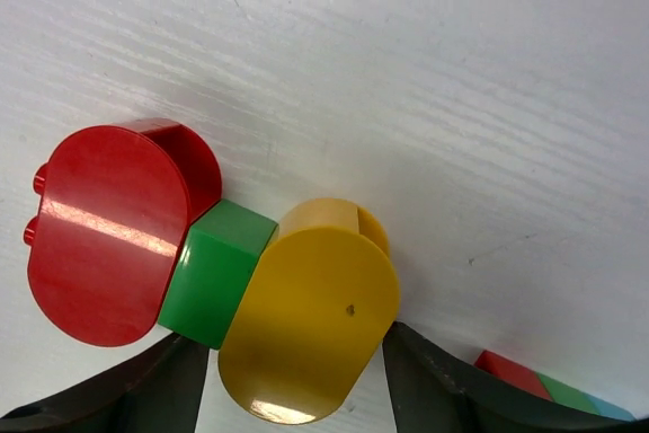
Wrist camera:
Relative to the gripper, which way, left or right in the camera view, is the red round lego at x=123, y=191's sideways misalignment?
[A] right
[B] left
B
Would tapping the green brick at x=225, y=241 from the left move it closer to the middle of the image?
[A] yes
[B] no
A
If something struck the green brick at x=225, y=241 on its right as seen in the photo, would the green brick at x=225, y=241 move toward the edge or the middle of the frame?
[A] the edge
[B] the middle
A
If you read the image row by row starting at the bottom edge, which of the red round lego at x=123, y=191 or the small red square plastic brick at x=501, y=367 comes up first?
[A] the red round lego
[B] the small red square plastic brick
B
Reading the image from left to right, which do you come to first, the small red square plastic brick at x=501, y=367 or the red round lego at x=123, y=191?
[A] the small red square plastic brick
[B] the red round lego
B
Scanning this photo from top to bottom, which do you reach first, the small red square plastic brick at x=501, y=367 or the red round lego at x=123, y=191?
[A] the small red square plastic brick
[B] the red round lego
B
